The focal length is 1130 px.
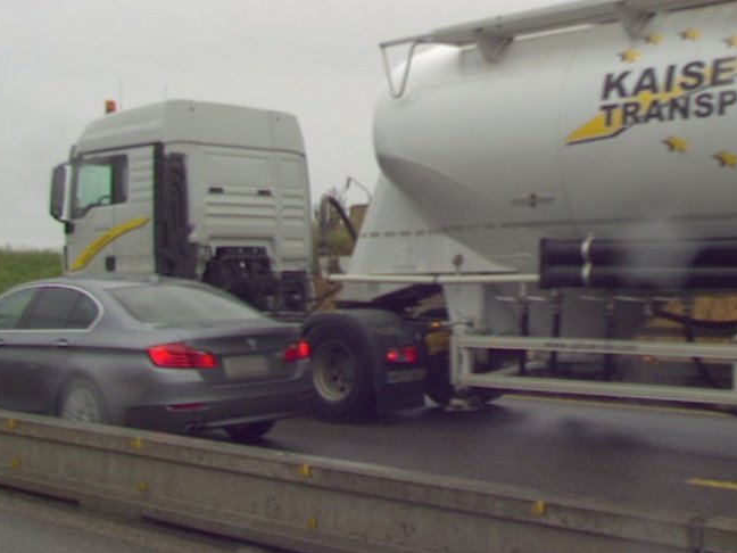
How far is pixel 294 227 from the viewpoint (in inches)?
502

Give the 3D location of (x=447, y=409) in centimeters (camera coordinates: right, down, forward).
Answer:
(55, 88, 776)

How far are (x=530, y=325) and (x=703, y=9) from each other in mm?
3834

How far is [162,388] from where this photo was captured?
8.33m

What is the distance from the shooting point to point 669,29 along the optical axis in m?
8.94

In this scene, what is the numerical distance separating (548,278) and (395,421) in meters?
3.29

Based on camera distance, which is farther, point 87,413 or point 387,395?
point 87,413

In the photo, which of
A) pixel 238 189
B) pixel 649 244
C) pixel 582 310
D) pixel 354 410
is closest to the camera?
pixel 354 410

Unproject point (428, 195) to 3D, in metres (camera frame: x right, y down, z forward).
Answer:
(0.65, -0.84, 12.07)

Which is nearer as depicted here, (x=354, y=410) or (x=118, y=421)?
(x=354, y=410)

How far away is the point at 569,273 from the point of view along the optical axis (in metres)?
9.84

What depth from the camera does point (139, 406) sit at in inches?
335

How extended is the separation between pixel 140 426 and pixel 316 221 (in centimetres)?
489

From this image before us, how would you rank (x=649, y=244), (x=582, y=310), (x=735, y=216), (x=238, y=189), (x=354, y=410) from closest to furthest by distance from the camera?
1. (x=354, y=410)
2. (x=735, y=216)
3. (x=649, y=244)
4. (x=582, y=310)
5. (x=238, y=189)

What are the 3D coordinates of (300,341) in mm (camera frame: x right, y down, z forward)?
(-438, 423, 7652)

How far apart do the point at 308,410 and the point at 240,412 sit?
0.60 m

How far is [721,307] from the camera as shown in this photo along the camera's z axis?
8.93m

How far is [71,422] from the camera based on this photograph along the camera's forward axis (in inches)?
362

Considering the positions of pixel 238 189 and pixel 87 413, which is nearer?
pixel 87 413

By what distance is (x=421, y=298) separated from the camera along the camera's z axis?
39.6 feet

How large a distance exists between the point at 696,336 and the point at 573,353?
153 centimetres

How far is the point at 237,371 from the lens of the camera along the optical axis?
7882 millimetres

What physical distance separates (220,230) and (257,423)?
17.0ft
